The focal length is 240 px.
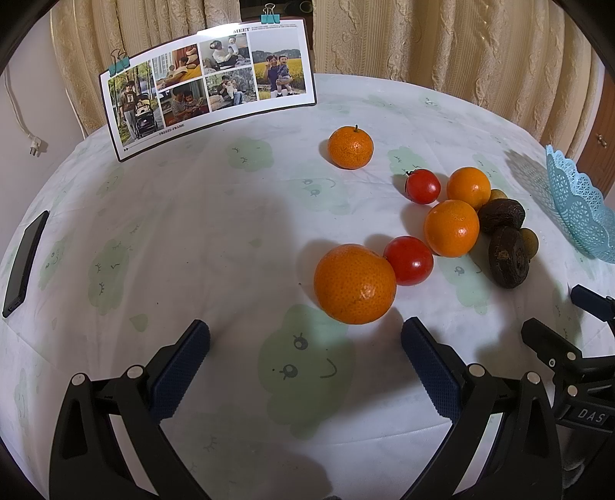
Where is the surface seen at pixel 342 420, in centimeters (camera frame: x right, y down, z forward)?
(1.7, 7.5, 8.6)

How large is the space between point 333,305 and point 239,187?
0.128m

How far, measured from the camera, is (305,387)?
9.6 centimetres

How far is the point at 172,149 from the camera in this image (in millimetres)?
233

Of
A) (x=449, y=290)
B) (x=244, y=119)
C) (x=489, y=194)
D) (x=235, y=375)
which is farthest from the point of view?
(x=244, y=119)

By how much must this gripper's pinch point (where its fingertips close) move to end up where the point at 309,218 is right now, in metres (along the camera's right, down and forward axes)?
(0.003, -0.058, 0.026)

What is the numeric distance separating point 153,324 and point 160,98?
27.9cm

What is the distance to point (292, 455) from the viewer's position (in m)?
0.077

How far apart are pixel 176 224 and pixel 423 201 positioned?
18.6 cm

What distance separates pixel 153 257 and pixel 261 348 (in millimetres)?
100

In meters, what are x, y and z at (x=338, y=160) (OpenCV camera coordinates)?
(0.027, -0.077, 0.182)

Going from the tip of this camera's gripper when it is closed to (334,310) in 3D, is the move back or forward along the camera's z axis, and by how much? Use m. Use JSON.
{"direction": "back", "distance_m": 0.034}

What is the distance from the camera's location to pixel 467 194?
14.3 cm

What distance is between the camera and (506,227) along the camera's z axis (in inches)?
4.59

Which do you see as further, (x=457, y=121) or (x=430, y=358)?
(x=457, y=121)

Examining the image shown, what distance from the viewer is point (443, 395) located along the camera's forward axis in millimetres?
61

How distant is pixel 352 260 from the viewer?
9.6 centimetres

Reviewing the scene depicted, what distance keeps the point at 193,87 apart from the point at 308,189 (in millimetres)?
224

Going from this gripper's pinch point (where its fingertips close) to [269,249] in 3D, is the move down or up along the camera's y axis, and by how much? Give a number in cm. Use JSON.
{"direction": "up", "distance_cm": 3.8}

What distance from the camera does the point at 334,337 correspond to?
110mm

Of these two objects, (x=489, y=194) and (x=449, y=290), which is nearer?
(x=449, y=290)

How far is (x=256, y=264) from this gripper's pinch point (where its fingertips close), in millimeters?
41

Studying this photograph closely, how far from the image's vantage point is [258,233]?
15.0 cm

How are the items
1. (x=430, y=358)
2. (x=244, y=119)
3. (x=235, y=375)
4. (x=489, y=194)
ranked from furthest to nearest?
1. (x=244, y=119)
2. (x=489, y=194)
3. (x=235, y=375)
4. (x=430, y=358)

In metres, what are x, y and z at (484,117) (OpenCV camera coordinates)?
(0.376, -0.287, 0.324)

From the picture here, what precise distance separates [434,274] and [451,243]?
0.022 meters

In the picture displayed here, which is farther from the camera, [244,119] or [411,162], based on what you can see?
[244,119]
